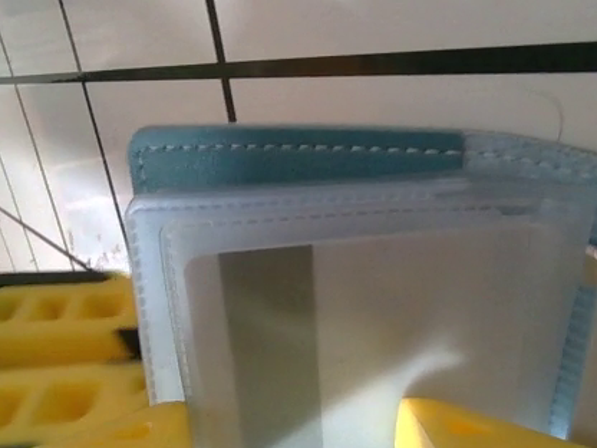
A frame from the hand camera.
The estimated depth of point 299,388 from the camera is 8.9 centimetres.
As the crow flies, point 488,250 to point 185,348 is 4.7 centimetres.
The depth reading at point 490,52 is 8.4 centimetres.
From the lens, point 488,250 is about 8.2 centimetres away.
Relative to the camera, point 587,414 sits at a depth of 8.7 centimetres.
